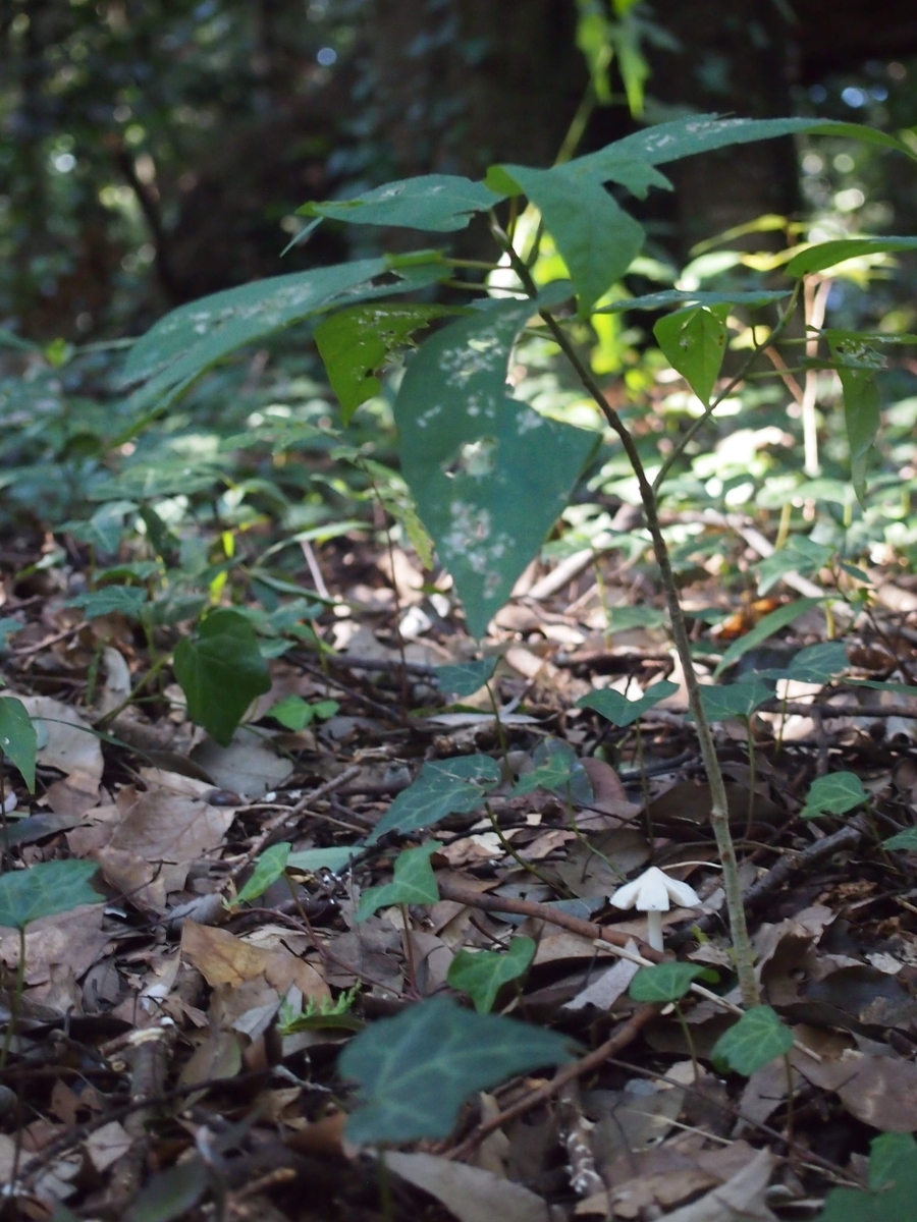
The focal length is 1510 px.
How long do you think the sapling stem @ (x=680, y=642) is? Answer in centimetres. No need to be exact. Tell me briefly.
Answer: 33 centimeters or so.
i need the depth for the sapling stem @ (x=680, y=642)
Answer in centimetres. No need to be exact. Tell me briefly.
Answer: Approximately 61 centimeters.
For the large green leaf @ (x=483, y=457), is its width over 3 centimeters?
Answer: yes
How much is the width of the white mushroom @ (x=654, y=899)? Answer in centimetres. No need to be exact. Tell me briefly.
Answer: 4 centimeters or so.
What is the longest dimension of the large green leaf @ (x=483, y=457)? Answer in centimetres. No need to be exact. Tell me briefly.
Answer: Probably 11 centimeters.
